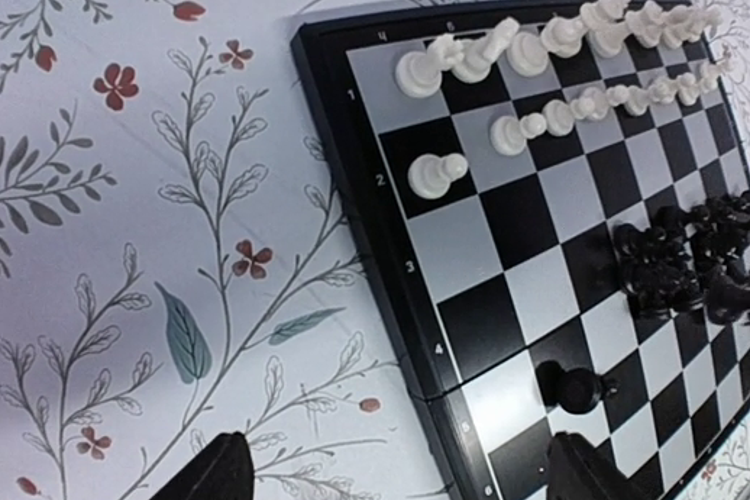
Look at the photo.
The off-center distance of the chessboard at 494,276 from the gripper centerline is 4 centimetres right.
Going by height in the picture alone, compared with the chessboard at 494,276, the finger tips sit lower.
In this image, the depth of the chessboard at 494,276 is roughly 18 centimetres.
